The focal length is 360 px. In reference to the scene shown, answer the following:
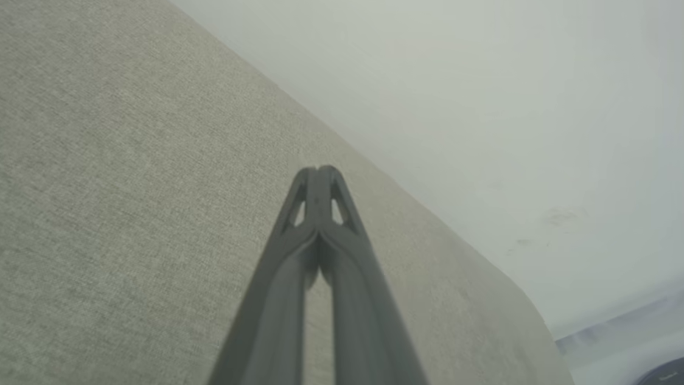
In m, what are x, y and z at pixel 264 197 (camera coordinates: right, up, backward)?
(-0.059, -0.003, -0.279)

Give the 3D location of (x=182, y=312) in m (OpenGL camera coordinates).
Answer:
(-0.081, -0.061, -0.190)

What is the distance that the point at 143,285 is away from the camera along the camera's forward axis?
182 mm

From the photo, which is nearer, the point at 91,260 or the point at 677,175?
the point at 91,260

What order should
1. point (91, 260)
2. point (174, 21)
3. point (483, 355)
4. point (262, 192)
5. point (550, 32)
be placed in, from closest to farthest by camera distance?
point (91, 260) < point (262, 192) < point (174, 21) < point (483, 355) < point (550, 32)

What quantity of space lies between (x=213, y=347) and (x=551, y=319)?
1.186 m

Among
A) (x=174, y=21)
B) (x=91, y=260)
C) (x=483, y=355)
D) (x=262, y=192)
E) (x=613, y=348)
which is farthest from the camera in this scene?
(x=613, y=348)

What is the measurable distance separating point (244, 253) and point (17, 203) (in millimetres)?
120

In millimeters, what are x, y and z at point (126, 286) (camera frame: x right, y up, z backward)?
(-104, -45, -176)

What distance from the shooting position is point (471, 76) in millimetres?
624

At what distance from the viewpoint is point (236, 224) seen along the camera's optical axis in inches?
9.59

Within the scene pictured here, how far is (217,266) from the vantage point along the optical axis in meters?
0.218

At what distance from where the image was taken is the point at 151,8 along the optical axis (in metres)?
0.316

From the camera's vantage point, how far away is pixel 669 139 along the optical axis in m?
0.700

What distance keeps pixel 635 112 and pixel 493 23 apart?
1.141 ft

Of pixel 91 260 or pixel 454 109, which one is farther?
pixel 454 109

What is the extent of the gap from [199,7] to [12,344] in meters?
0.567

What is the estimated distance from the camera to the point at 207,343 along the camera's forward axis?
19.2 cm

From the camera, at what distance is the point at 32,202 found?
16.3 centimetres

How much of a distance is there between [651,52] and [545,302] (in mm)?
725

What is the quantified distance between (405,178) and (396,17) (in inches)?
13.14

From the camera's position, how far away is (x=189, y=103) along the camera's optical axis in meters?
0.276

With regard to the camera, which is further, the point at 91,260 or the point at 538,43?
the point at 538,43
